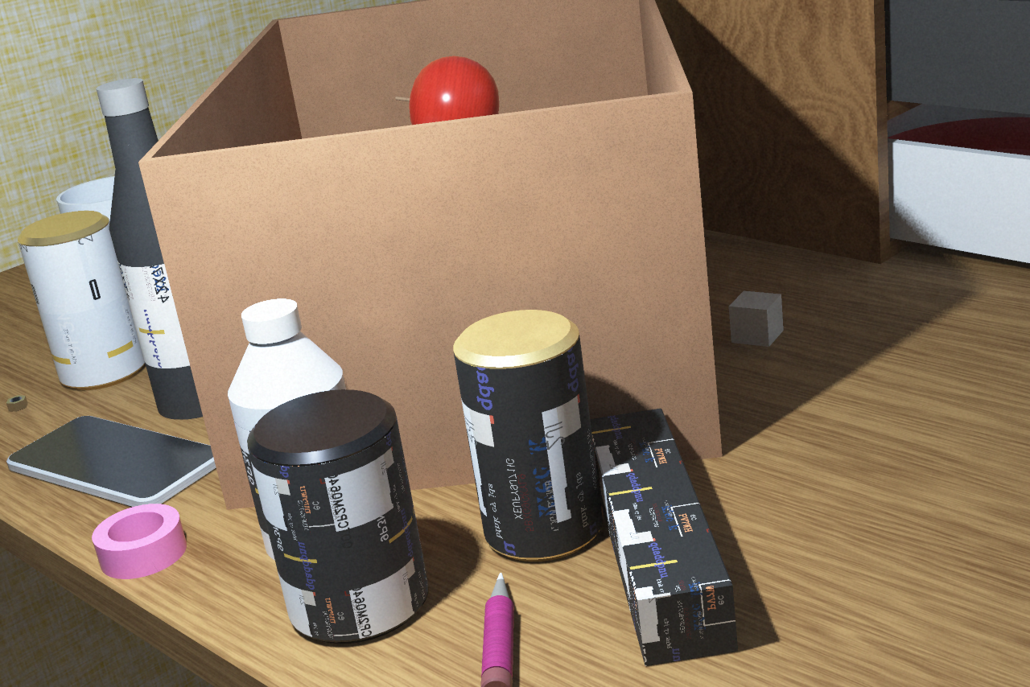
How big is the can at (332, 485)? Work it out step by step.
Actual span ≈ 12.6 cm
Edge pixels: (314, 393), (363, 640)
Span in the image = sqrt((363 - 314)^2 + (640 - 393)^2) = 252 px
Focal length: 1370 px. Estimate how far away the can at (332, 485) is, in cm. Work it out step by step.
Depth = focal length * actual span / span in the image = 1370 * 12.6 / 252 = 68.5 cm
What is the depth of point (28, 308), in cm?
120.8
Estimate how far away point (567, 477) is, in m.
0.711
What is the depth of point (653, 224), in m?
0.748
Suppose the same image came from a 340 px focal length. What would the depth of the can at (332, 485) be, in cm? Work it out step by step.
Depth = focal length * actual span / span in the image = 340 * 12.6 / 252 = 17.0 cm
